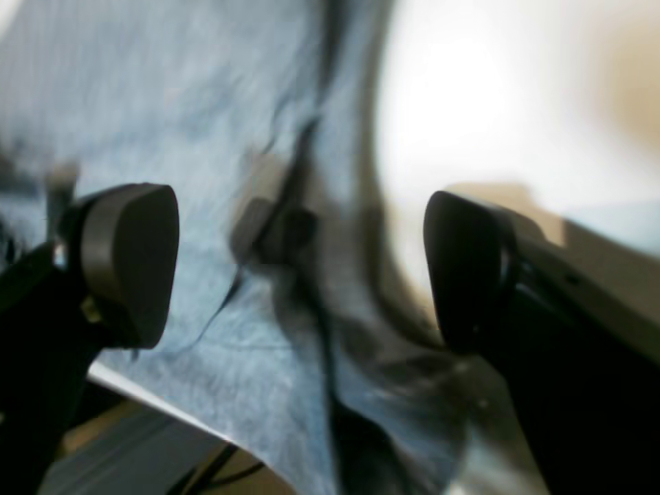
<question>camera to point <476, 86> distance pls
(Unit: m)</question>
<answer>0.101m</answer>
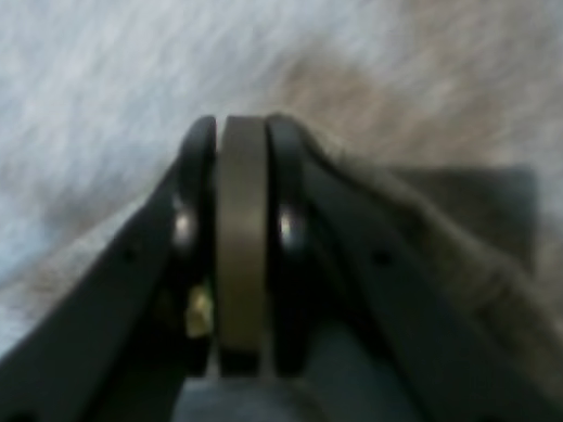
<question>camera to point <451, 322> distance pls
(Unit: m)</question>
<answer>0.073m</answer>
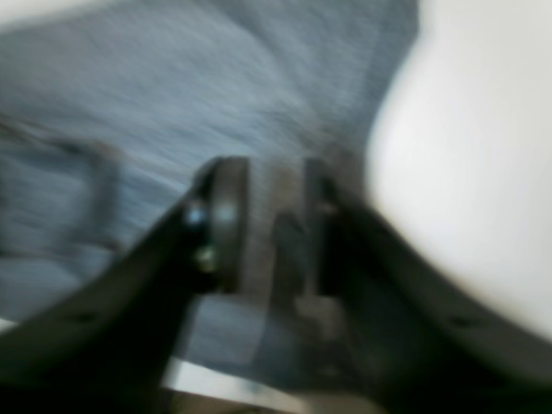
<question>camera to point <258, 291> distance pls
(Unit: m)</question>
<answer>0.207m</answer>
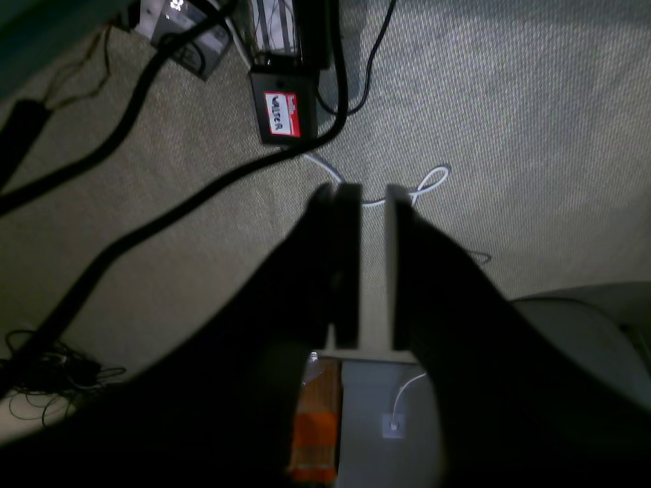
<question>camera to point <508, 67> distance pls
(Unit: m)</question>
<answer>0.560m</answer>
